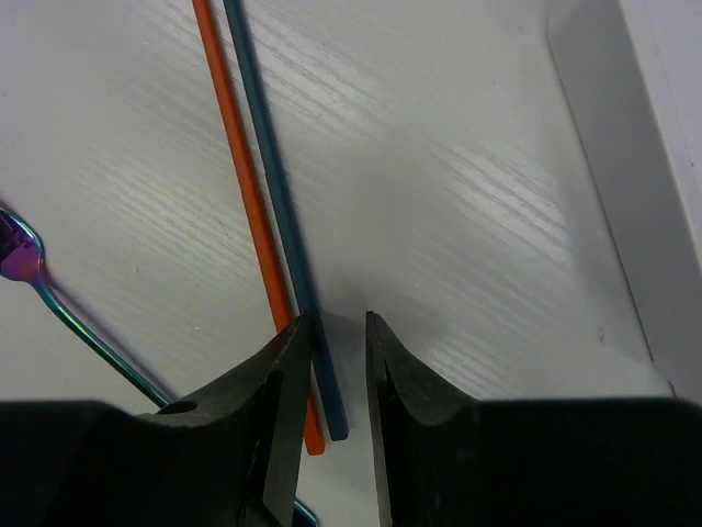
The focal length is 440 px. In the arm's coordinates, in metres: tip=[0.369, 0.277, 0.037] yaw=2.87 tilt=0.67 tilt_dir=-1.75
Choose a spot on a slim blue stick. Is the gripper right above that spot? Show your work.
Slim blue stick: at (301, 277)
Going straight down, the gripper lands at: (340, 316)
Error right in the image ~ -0.013 m
Error up in the image ~ 0.015 m
Image right, in the arm's axes = (cos(yaw), sin(yaw)) = (cos(2.87), sin(2.87)) = (-0.963, 0.268)
Image up, in the arm's axes = (-sin(yaw), cos(yaw)) = (-0.268, -0.963)
Move = error right * image right + error up * image up = -0.013 * (-0.963, 0.268) + 0.015 * (-0.268, -0.963) = (0.008, -0.018) m
New position = tip + move = (0.369, 0.277) + (0.008, -0.018) = (0.377, 0.259) m
Distance to move = sqrt(0.008**2 + (-0.018)**2) = 0.01970 m
Lined up (within 0.02 m)? 0.01970 < 0.02, so yes
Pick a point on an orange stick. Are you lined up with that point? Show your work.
Orange stick: at (274, 282)
Going straight down, the gripper lands at: (340, 316)
Error right in the image ~ -0.022 m
Error up in the image ~ 0.013 m
Image right, in the arm's axes = (cos(yaw), sin(yaw)) = (cos(2.87), sin(2.87)) = (-0.963, 0.268)
Image up, in the arm's axes = (-sin(yaw), cos(yaw)) = (-0.268, -0.963)
Move = error right * image right + error up * image up = -0.022 * (-0.963, 0.268) + 0.013 * (-0.268, -0.963) = (0.018, -0.018) m
New position = tip + move = (0.369, 0.277) + (0.018, -0.018) = (0.387, 0.259) m
Distance to move = sqrt(0.018**2 + (-0.018)**2) = 0.025 m
Lined up (within 0.02 m)? 0.025 >= 0.02, so no
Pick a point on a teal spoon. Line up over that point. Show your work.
Teal spoon: at (20, 242)
Going straight down, the gripper lands at: (340, 316)
Error right in the image ~ -0.115 m
Error up in the image ~ 0.027 m
Image right, in the arm's axes = (cos(yaw), sin(yaw)) = (cos(2.87), sin(2.87)) = (-0.963, 0.268)
Image up, in the arm's axes = (-sin(yaw), cos(yaw)) = (-0.268, -0.963)
Move = error right * image right + error up * image up = -0.115 * (-0.963, 0.268) + 0.027 * (-0.268, -0.963) = (0.104, -0.057) m
New position = tip + move = (0.369, 0.277) + (0.104, -0.057) = (0.473, 0.220) m
Distance to move = sqrt(0.104**2 + (-0.057)**2) = 0.119 m
Already lined up (within 0.02 m)? 0.119 >= 0.02, so no
